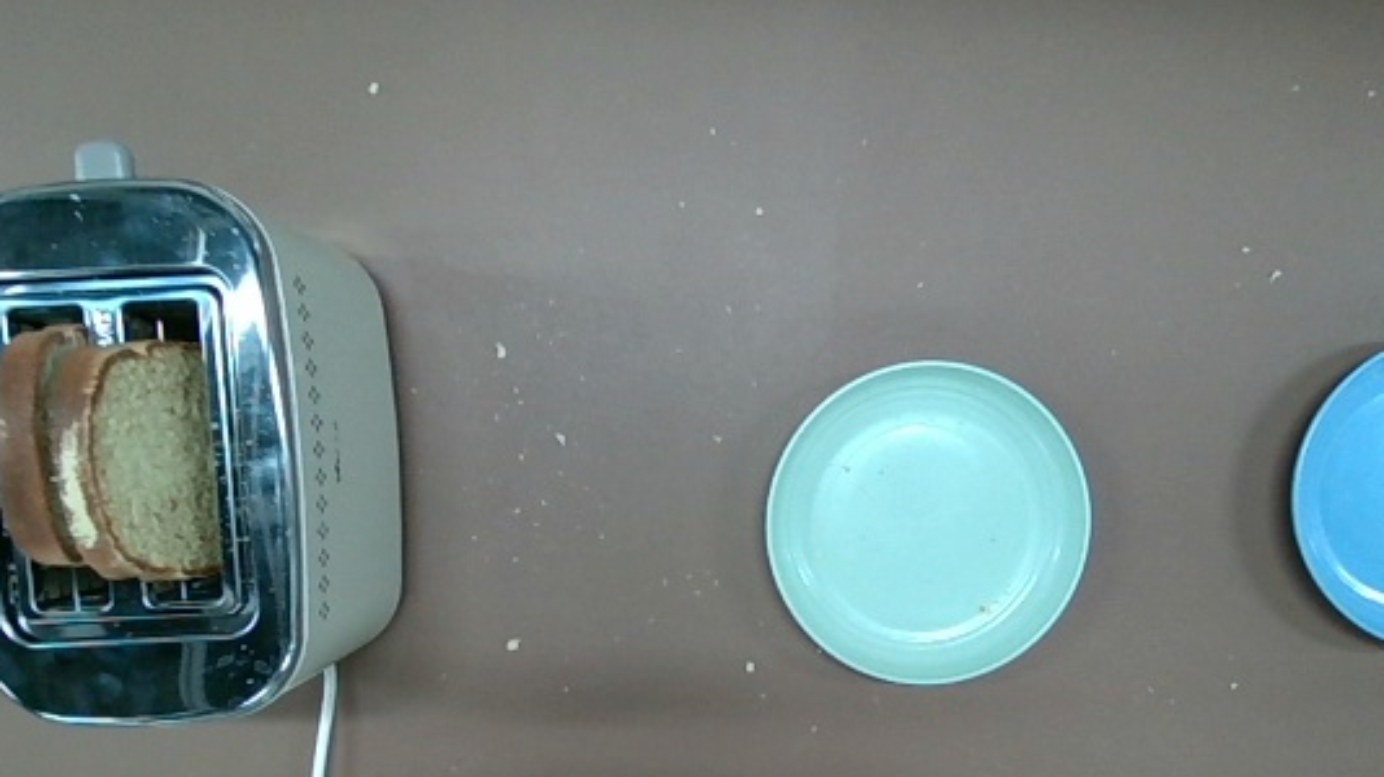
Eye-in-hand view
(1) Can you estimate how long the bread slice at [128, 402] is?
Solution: 10.1 cm.
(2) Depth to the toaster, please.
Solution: 44.2 cm.
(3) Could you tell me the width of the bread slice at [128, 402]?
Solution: 6.8 cm.
